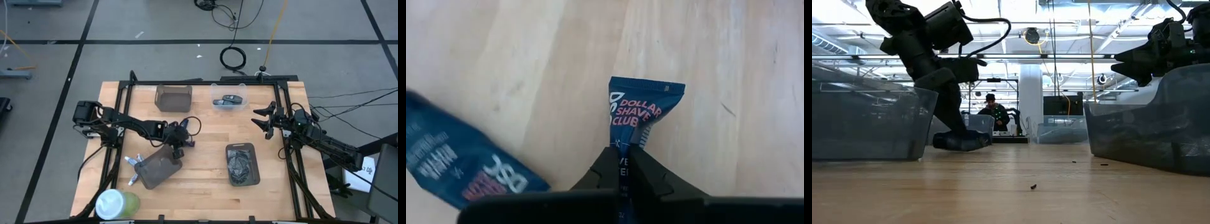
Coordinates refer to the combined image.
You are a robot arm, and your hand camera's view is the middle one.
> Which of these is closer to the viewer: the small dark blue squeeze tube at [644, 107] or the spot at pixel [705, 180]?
The small dark blue squeeze tube at [644, 107].
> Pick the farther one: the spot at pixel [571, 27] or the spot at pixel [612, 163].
The spot at pixel [571, 27].
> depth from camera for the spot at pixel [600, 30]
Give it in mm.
159 mm.
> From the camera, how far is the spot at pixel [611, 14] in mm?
164 mm.
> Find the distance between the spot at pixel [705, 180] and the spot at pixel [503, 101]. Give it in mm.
146 mm.
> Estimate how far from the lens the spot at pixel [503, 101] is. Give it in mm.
142 mm.
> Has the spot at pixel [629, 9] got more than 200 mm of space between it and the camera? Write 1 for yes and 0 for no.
0
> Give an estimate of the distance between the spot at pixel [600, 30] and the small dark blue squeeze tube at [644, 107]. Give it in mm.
86 mm.
